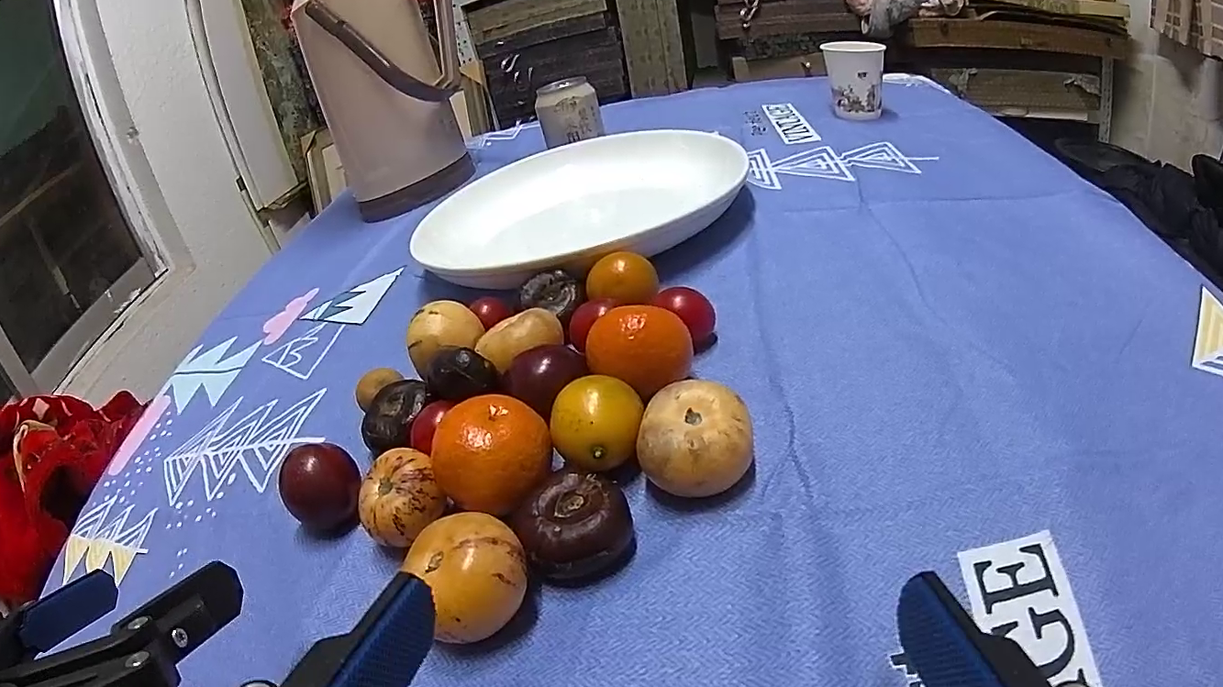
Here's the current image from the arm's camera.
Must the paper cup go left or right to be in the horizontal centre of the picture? Left
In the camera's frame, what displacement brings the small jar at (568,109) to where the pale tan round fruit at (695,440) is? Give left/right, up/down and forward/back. 107 mm right, 320 mm down, 309 mm back
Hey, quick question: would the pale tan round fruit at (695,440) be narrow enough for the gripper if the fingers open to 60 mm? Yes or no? Yes
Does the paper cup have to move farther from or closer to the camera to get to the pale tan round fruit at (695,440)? Closer
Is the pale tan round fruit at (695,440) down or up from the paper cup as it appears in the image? Down
